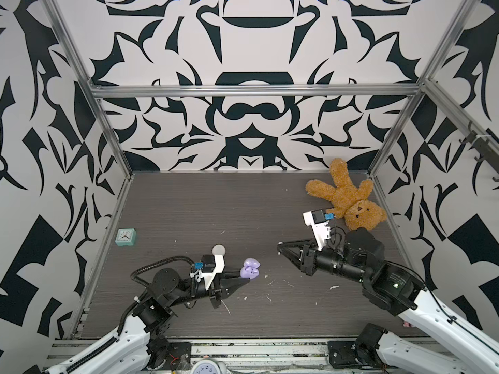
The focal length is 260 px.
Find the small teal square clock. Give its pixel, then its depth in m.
(127, 236), 0.990 m
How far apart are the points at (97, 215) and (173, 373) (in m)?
0.657
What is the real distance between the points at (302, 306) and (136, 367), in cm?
51.3
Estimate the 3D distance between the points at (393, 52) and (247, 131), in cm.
57.7
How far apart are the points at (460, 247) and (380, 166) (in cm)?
52.9
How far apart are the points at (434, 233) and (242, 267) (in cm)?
71.8
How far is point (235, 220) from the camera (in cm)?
107.6
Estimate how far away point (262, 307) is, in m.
0.855
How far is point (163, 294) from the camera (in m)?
0.548
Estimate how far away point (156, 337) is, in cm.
59.5
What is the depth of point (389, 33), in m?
0.825
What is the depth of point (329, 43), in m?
0.846
